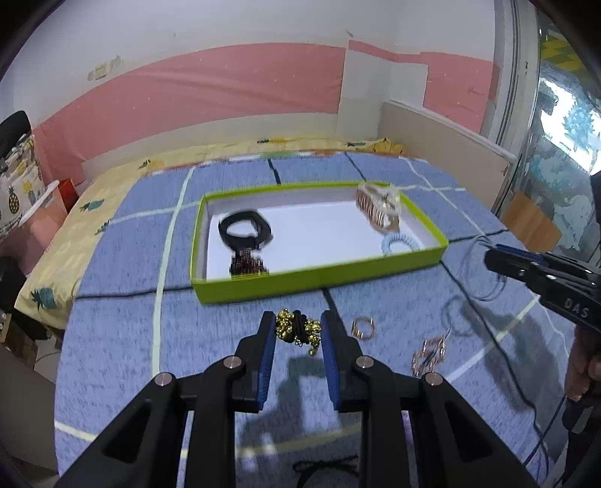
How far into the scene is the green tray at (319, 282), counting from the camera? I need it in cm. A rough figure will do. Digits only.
21
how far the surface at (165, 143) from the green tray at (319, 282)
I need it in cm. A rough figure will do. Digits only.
141
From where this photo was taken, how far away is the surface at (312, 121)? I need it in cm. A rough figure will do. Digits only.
125
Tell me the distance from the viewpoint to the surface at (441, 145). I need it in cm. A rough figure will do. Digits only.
87
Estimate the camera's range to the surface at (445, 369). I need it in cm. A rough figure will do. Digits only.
16
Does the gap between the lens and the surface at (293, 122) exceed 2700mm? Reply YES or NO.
NO
